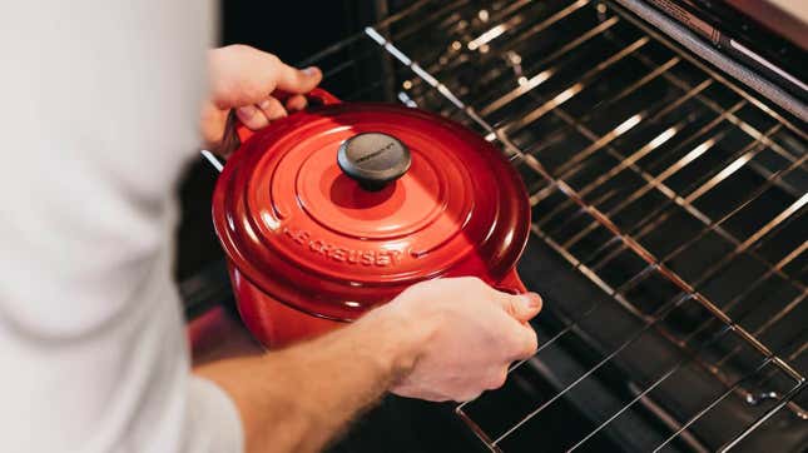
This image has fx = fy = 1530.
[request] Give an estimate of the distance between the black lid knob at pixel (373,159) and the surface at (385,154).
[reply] 10 millimetres
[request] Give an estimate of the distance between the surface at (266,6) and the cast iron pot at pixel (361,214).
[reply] 443 millimetres
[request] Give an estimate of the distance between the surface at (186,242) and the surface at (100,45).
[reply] 944 millimetres
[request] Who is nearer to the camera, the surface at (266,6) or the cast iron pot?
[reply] The cast iron pot
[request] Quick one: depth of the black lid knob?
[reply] 1153 millimetres
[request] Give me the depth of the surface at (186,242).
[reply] 1723 millimetres
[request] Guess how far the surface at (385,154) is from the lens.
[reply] 1156 millimetres
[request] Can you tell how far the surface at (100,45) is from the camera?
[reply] 790 millimetres
